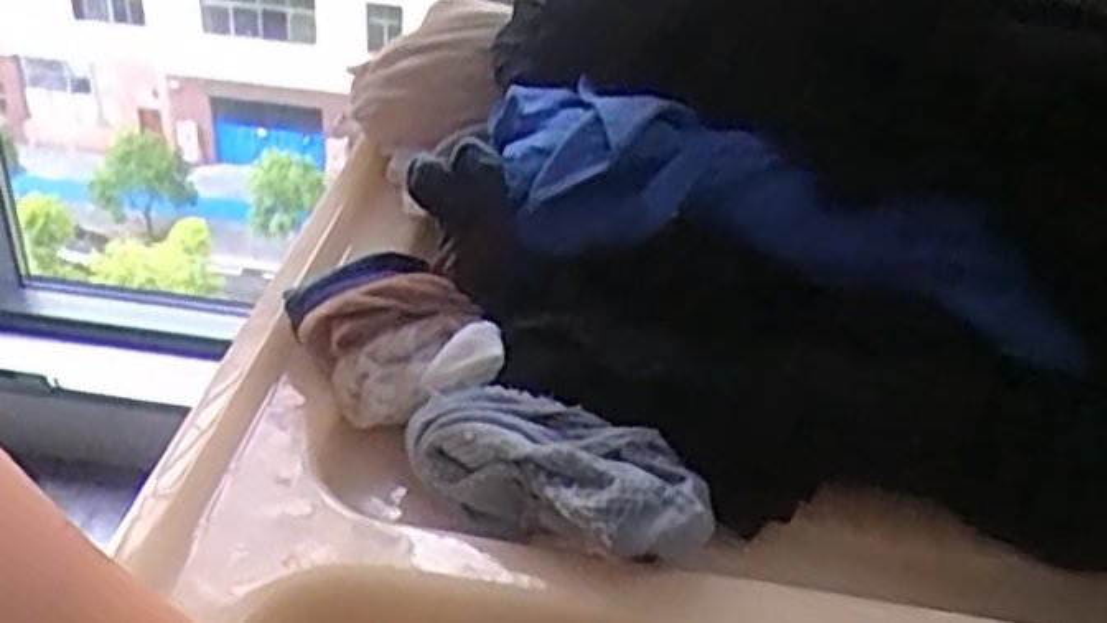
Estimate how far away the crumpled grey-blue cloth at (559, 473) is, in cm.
45.9
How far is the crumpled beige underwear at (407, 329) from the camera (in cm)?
50.1
